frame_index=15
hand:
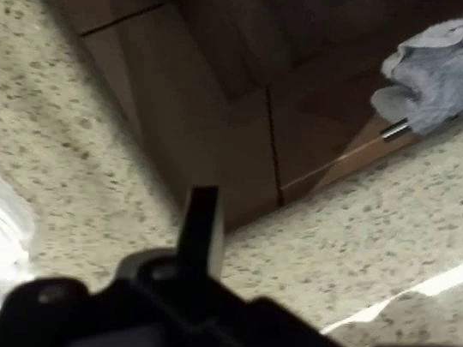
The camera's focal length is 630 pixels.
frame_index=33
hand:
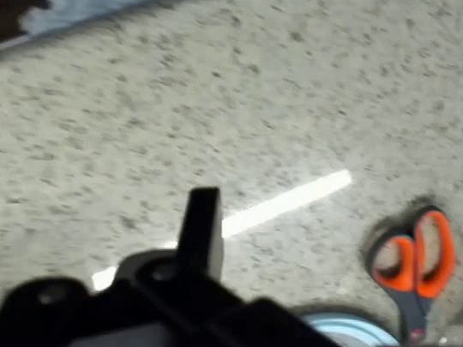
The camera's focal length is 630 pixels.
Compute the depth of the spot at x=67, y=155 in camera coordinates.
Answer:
Approximately 37.6 centimetres.
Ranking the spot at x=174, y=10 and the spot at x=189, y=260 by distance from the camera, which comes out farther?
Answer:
That's the spot at x=174, y=10.
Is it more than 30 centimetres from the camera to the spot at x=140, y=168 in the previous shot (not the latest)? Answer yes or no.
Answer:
yes
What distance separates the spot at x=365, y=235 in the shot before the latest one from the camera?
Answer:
It's roughly 45.9 centimetres from the lens.
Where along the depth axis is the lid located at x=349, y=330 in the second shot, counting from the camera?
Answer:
It's 46.8 centimetres away.
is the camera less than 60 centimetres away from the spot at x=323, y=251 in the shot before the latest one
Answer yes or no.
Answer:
yes
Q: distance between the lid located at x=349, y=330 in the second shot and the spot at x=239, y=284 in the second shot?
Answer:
About 9.7 centimetres apart.
